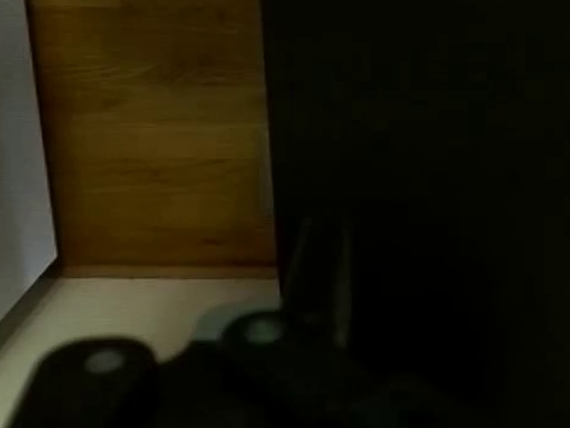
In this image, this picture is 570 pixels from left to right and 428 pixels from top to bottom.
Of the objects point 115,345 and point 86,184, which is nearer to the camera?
point 115,345

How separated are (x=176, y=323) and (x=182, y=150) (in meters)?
0.26

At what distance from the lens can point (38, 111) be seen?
1.34 metres

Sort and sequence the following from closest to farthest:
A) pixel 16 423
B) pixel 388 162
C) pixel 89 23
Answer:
pixel 16 423, pixel 388 162, pixel 89 23

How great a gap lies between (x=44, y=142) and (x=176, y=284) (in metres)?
0.30

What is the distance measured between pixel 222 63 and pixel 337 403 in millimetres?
1247

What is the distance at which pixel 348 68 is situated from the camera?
2.490 ft

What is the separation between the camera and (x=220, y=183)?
4.631 ft

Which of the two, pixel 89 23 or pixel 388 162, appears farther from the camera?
pixel 89 23

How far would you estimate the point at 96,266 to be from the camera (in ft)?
4.95

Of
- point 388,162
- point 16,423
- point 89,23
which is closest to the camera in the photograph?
point 16,423

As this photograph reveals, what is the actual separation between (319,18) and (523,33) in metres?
0.17

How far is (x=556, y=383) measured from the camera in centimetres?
87.9

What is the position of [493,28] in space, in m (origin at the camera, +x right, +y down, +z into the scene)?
(0.174, -0.156, 0.721)

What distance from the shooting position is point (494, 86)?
2.442 ft

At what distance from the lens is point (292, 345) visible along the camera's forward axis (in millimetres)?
118

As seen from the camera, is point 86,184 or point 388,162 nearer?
point 388,162

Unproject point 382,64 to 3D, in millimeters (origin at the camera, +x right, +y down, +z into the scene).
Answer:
(83, -128, 751)

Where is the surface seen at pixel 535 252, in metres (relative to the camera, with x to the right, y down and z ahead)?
(0.235, 0.036, 0.813)

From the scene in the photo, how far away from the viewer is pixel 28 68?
1.28 m

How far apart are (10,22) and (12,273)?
34.2 centimetres

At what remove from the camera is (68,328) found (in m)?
1.36

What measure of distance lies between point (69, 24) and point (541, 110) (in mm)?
801
